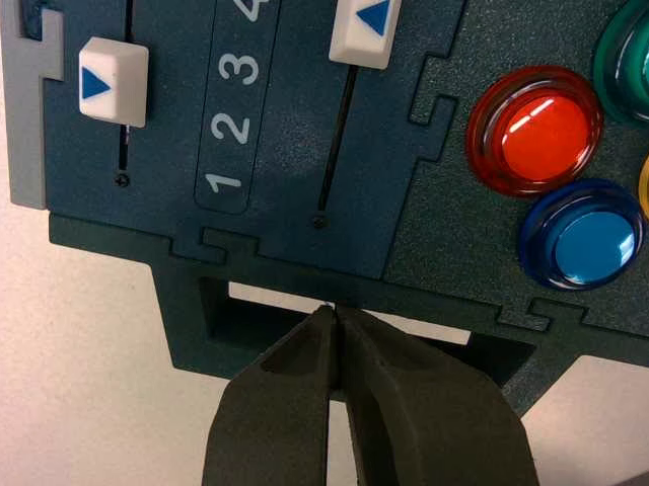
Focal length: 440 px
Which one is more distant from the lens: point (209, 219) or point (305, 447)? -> point (209, 219)
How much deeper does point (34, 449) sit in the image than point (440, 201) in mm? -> 154
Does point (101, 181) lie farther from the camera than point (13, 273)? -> nope
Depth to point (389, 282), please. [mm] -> 131
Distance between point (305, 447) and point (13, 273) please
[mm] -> 228
